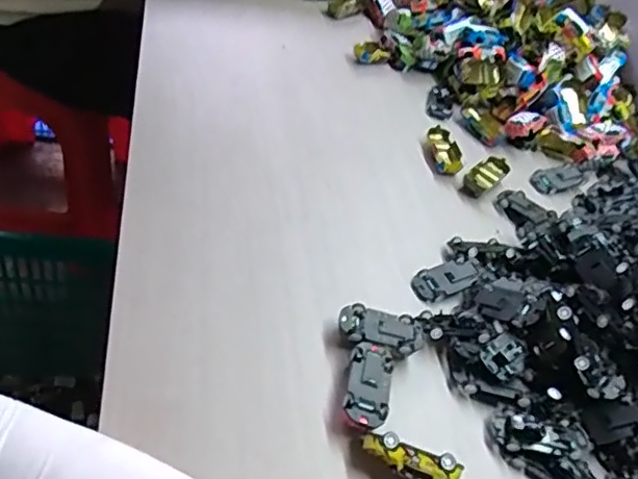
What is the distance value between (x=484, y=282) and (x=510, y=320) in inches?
1.81

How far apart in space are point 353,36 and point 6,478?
656 mm

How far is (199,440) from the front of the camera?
36.6 centimetres

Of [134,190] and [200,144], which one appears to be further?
[200,144]

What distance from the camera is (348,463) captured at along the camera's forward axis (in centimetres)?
39.2

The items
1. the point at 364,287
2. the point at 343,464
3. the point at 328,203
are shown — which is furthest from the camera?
the point at 328,203

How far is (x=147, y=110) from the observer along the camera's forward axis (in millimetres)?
559

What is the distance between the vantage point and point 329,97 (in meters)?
0.677

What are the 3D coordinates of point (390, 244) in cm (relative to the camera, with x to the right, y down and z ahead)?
(6.3, 0.4, 53.4)

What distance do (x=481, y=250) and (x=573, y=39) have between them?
1.172 feet

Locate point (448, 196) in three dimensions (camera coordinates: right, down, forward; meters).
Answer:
(0.128, -0.043, 0.606)

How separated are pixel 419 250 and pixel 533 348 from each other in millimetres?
130

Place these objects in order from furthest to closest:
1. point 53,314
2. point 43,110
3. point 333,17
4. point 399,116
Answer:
1. point 43,110
2. point 53,314
3. point 333,17
4. point 399,116

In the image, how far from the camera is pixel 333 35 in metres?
0.764

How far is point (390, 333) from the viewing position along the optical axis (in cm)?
44.2

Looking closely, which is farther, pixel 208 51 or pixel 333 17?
pixel 333 17

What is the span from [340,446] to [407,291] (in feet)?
0.496

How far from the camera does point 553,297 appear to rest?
46.1 centimetres

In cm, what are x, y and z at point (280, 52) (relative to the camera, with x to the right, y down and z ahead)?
(-4.7, -22.5, 71.5)

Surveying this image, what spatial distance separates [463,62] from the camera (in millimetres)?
708

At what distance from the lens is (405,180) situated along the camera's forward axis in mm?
606

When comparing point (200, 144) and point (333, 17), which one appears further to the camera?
point (333, 17)

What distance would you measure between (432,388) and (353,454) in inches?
3.20
